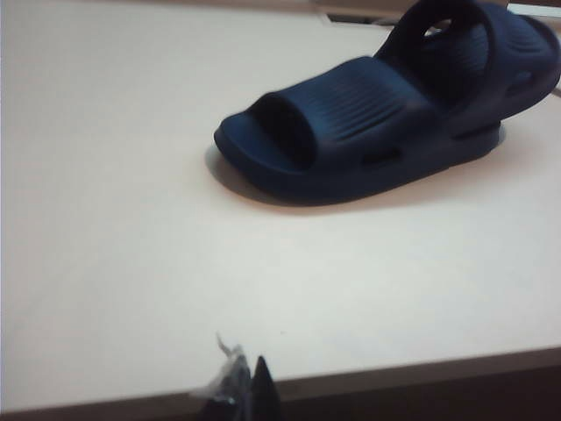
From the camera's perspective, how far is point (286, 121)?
1.033ft

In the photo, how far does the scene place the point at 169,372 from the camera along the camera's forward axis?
0.647 feet

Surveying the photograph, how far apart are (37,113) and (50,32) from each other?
0.201 metres

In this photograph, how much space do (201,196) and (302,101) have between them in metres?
0.106

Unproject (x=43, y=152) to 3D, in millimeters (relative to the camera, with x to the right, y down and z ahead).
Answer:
(-191, -46, 312)

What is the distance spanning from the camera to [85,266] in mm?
238

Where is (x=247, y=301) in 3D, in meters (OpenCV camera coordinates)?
(-0.024, 0.052, 0.233)

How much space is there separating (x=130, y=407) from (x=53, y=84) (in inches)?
13.13

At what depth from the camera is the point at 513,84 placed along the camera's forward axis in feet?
1.055

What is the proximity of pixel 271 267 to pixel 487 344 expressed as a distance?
0.133m

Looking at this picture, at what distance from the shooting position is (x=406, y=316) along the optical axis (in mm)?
237

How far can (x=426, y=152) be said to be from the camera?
320 millimetres

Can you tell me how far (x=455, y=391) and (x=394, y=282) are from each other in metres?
0.069

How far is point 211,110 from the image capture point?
390mm

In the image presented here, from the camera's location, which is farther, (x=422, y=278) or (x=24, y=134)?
(x=24, y=134)

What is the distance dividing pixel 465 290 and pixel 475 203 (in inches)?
3.89

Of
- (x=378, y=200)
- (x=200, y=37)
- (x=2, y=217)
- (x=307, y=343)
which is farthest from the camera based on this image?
(x=200, y=37)

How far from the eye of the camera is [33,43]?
0.455 meters

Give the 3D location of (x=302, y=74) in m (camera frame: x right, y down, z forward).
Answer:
(0.018, -0.163, 0.475)

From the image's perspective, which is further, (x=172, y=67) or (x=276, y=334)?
(x=172, y=67)

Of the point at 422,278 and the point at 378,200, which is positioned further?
the point at 378,200

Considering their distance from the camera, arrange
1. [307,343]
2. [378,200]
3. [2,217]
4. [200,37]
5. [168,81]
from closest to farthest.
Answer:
[307,343], [2,217], [378,200], [168,81], [200,37]

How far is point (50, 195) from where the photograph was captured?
10.99 inches
